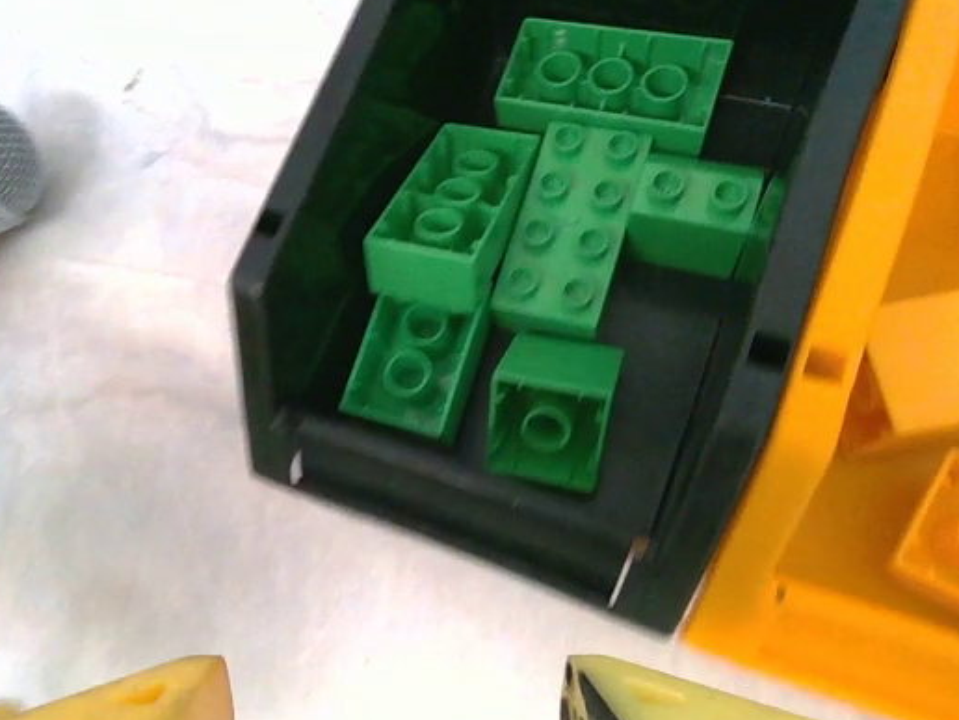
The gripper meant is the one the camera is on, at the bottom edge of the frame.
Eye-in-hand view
To aim the arm at the black bin at (285, 306), jog it 27 millimeters left and 17 millimeters up.
The in-plane displacement between the gripper axis and the green legos at (569, 250) amounts to 52 millimeters right and 23 millimeters up.
In the left-right direction, the orange bin at (811, 436) is displaced from the claw by 76 millimeters right.
